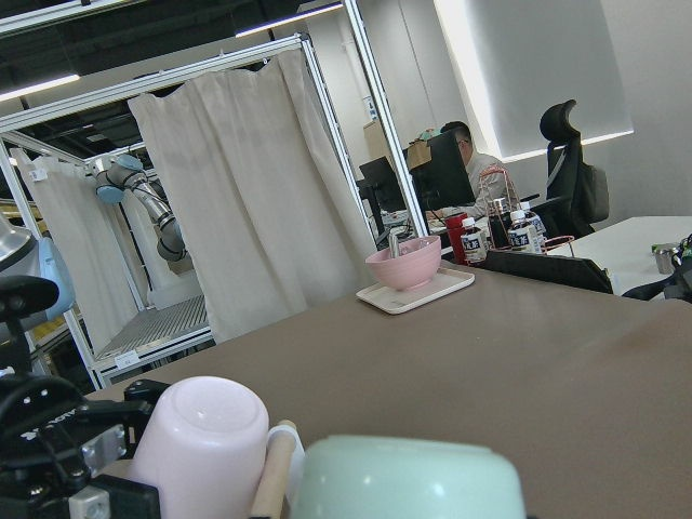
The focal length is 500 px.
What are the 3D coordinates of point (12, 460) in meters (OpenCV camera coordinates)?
(-0.173, 0.104, 0.256)

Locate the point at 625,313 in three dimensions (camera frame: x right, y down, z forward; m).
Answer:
(0.394, 0.078, 0.708)

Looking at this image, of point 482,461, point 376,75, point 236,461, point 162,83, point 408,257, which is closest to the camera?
point 482,461

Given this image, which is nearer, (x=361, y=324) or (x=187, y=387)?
(x=187, y=387)

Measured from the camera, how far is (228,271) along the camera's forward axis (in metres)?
1.940

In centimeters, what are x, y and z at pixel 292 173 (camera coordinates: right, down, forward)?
(-21.6, -33.2, 196.5)

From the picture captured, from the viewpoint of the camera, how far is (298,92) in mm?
1943

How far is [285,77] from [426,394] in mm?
1585

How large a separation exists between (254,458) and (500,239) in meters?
1.082

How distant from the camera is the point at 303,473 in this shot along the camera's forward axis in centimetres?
12.6

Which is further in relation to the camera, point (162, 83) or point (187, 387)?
point (162, 83)

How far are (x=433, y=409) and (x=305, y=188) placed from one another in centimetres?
145.7

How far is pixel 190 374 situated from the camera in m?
1.150

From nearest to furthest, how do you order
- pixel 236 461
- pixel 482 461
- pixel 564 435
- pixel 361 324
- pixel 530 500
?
pixel 482 461 < pixel 236 461 < pixel 530 500 < pixel 564 435 < pixel 361 324

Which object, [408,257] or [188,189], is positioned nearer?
[408,257]

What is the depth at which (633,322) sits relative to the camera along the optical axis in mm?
670

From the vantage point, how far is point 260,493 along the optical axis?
0.264 metres

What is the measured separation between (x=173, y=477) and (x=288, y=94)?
1.878m

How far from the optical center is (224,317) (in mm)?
1938

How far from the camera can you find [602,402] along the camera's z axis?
522 millimetres

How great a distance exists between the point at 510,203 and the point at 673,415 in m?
0.858

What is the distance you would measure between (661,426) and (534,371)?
0.607 feet

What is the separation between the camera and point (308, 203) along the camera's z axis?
1.980 m
